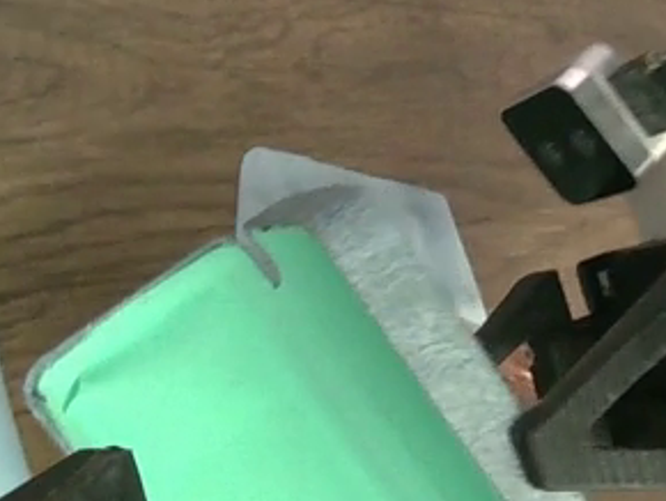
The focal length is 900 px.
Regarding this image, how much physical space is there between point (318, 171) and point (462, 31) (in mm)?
131

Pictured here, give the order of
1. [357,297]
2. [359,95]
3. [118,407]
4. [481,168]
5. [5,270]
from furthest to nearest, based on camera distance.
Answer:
[481,168], [359,95], [5,270], [118,407], [357,297]

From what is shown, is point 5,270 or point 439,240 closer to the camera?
point 5,270

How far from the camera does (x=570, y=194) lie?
286mm

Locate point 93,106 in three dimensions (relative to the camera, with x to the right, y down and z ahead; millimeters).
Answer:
(-81, -50, 328)

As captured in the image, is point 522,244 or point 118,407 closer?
point 118,407

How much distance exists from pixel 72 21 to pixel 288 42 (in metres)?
0.091

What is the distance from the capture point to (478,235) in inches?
16.84

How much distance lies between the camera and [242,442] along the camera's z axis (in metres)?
0.257

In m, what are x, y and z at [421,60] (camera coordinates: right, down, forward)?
(0.043, -0.092, 0.432)

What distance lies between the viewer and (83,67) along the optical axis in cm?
32.9

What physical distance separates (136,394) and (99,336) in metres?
0.018

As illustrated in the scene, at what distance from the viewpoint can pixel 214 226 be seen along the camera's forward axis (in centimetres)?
34.6

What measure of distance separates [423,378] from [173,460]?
0.265ft

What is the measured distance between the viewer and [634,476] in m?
0.207

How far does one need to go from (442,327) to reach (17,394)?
0.490 feet

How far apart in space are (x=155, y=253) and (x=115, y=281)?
0.017m

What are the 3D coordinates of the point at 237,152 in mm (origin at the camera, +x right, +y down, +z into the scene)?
(-36, -38, 359)

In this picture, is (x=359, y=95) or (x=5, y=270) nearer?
(x=5, y=270)

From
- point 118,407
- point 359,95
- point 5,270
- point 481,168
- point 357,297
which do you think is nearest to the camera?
point 357,297

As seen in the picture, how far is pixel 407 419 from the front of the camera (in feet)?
0.756

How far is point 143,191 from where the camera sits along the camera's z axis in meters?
0.332

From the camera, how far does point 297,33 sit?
0.390 metres
